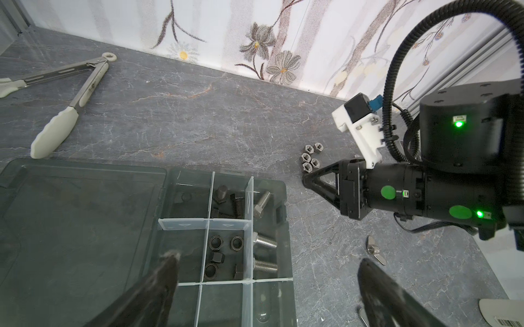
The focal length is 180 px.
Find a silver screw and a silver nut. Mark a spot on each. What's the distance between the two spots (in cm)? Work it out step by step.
Silver screw: pixel (261, 240), depth ≈ 30.7 cm
Silver nut: pixel (306, 166), depth ≈ 43.5 cm
Offset in the image plane ≈ 15.3 cm
Depth offset = 43.5 - 30.7 = 12.8 cm
Distance = √(offset in the image plane² + depth offset²) = √(15.3² + 12.8²) = 19.9 cm
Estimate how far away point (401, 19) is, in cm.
50.3
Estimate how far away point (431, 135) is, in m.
0.166
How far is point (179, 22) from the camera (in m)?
0.439
